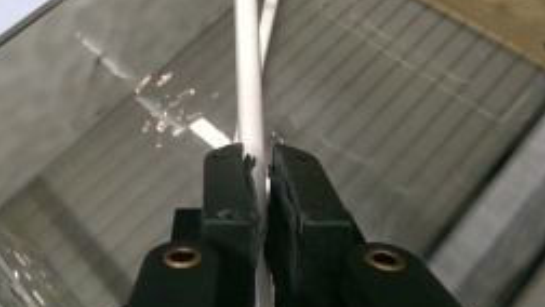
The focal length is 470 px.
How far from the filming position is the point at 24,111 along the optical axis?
18.7 centimetres

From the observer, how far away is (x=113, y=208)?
209 millimetres

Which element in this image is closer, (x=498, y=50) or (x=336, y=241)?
(x=336, y=241)

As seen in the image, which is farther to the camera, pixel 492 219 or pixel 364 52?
pixel 364 52

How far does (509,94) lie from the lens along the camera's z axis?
236 millimetres

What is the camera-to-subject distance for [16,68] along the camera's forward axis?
6.67 inches

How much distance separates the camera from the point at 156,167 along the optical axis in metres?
0.218

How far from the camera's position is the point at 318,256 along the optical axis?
77mm

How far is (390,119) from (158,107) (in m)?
0.112

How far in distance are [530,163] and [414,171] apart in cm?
4.9

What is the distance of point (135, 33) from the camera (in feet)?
0.696

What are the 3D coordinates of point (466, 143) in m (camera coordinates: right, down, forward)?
(0.086, -0.004, 0.225)

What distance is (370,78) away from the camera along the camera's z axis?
23.9cm

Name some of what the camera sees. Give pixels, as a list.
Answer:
- thin white chopstick (245, 29)

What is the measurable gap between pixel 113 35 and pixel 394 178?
140 millimetres

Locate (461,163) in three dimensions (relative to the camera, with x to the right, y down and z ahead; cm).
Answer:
(8.3, 0.4, 22.1)

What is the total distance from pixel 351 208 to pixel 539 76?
0.375 feet
